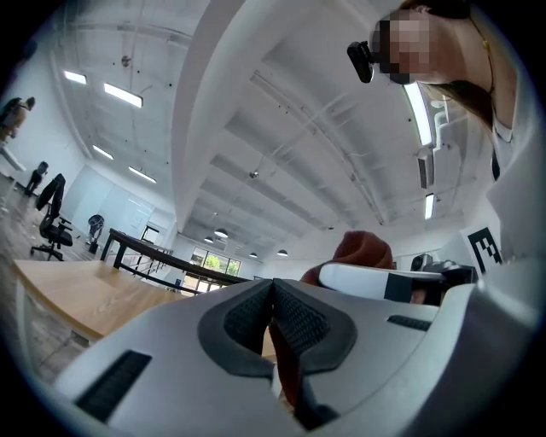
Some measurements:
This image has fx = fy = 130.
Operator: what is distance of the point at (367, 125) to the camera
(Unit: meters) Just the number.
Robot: 1.70
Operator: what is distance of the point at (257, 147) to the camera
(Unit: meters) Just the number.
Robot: 2.74
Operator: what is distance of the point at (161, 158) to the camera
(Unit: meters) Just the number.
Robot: 3.39
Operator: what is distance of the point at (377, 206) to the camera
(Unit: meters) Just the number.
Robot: 3.46
